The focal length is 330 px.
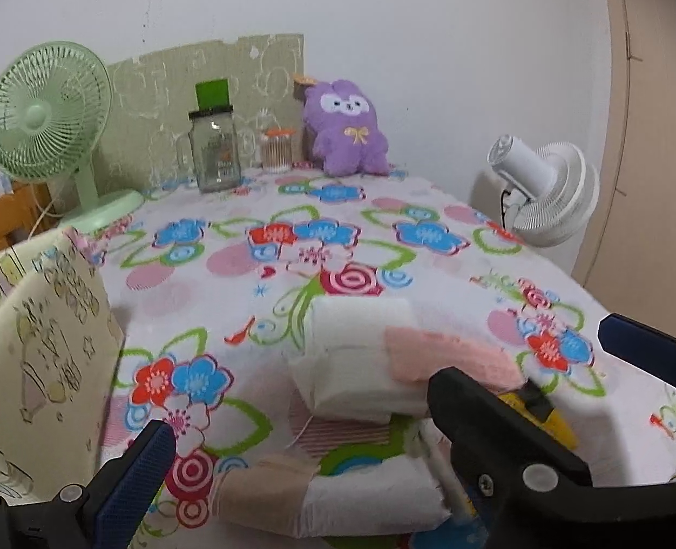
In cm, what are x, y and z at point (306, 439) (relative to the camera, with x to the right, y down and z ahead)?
(-1.5, 8.0, 14.8)

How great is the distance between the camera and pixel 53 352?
10.9 centimetres

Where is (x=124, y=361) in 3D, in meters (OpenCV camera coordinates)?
(-0.146, 0.055, 0.189)

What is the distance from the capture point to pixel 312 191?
0.47 meters

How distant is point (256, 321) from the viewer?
22.7 cm

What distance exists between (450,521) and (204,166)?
0.53 m

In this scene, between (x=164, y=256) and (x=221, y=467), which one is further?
(x=164, y=256)

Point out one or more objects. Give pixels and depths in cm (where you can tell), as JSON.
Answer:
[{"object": "cream printed fabric bin", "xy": [0, 351]}, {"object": "green fan", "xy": [49, 119]}, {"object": "white fan", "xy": [551, 189], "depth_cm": 63.6}, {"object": "green lid", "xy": [213, 94], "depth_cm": 43.4}, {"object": "purple plush toy", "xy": [349, 127], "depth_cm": 53.5}, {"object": "white tissue pack", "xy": [351, 351], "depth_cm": 16.8}]

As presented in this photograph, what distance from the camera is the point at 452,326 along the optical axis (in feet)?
0.73

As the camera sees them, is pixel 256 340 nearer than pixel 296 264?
Yes

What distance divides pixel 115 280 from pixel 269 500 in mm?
277

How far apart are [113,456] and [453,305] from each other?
0.819 ft

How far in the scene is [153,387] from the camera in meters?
0.17

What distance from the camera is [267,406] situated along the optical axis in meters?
0.17

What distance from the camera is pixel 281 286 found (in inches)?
10.34

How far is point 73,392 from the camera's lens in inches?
4.62

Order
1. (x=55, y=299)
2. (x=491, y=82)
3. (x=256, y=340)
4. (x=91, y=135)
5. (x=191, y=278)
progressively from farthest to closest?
(x=491, y=82), (x=91, y=135), (x=191, y=278), (x=256, y=340), (x=55, y=299)

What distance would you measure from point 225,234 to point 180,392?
21.8 cm
